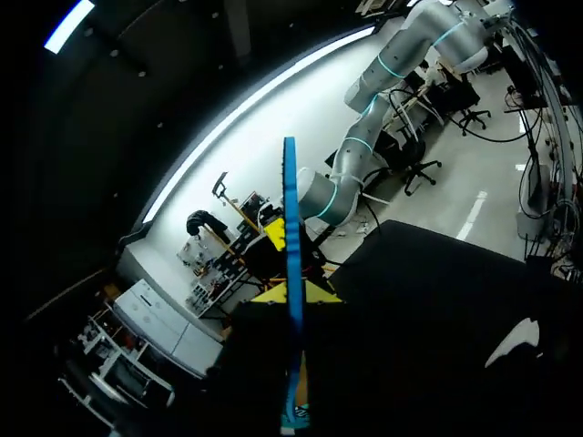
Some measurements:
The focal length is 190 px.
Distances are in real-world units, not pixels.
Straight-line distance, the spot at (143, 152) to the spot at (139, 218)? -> 1.17 m
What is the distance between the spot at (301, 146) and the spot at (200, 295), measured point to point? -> 3.10 m
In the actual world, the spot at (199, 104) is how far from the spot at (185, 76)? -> 0.60 m
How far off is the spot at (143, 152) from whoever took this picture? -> 2.37 m
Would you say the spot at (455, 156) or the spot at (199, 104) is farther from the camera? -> The spot at (199, 104)
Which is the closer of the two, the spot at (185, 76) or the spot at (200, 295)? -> The spot at (185, 76)
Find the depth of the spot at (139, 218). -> 2.62 m
